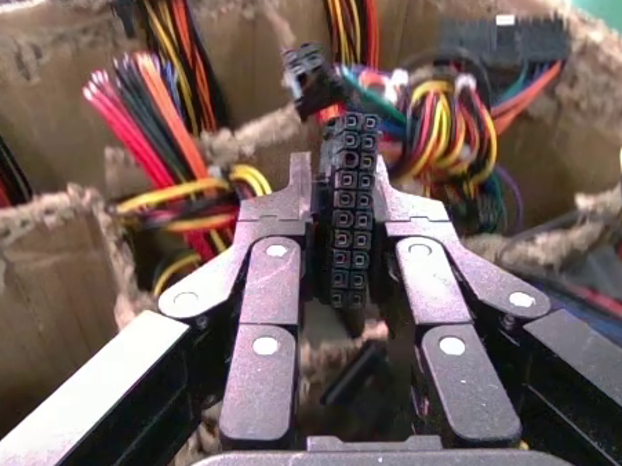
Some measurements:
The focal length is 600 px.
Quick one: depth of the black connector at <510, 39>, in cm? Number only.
23.3
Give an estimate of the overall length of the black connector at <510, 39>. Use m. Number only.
0.049
